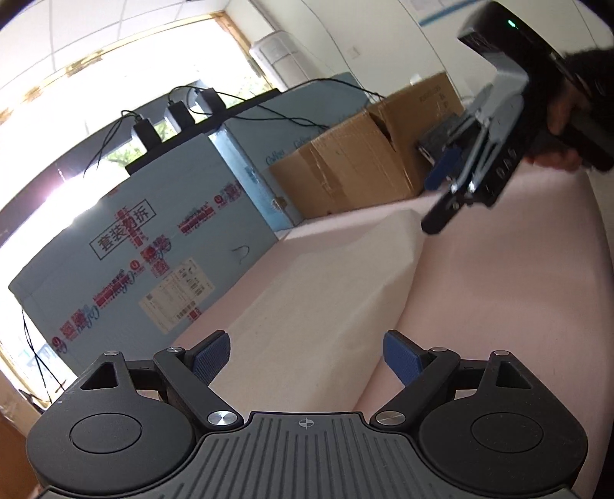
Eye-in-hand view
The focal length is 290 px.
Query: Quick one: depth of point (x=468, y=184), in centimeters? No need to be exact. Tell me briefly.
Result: The z-distance from the camera to point (x=468, y=184) is 17 cm.
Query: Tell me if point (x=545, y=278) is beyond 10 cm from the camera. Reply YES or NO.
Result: YES
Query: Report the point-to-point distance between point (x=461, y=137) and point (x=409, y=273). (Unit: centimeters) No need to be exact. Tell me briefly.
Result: The distance separating point (x=461, y=137) and point (x=409, y=273) is roughly 14 cm.
